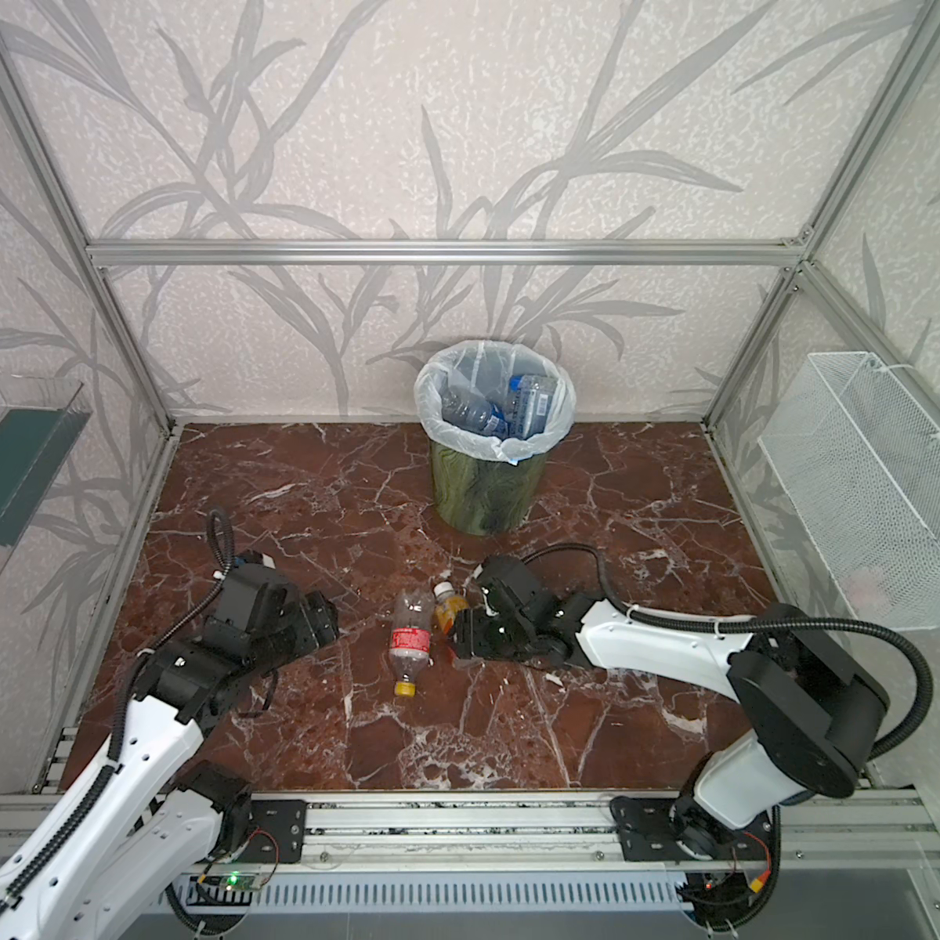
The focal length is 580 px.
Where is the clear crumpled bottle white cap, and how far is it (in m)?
(462, 405), 0.978 m
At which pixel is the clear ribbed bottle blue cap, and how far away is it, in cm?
(534, 394), 91.3 cm
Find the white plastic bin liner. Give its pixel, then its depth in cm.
(493, 360), 98.8 cm
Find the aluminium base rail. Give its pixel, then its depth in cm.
(288, 851), 73.3 cm
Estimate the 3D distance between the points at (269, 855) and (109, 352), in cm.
88.1
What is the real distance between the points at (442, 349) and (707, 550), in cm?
59.7
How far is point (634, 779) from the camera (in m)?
0.80
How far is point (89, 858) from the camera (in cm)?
43.5
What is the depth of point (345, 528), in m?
1.06
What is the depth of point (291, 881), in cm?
72.0
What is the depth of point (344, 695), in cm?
86.9
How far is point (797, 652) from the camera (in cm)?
50.5
